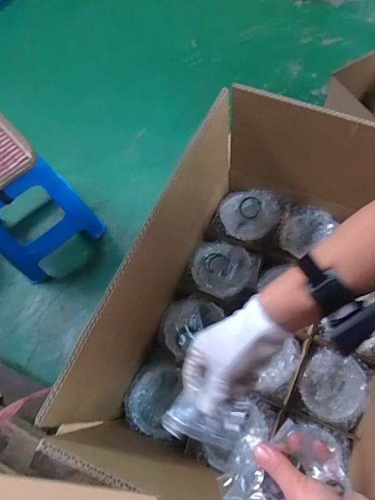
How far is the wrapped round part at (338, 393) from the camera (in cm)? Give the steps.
Edges: (351, 356), (328, 423)
Real size: about 10.6 cm
Size in the image = sqrt((351 - 328)^2 + (423 - 356)^2) = 71 px
Focal length: about 360 px
Distance = focal length * real size / size in the image = 360 * 10.6 / 71 = 53.7 cm
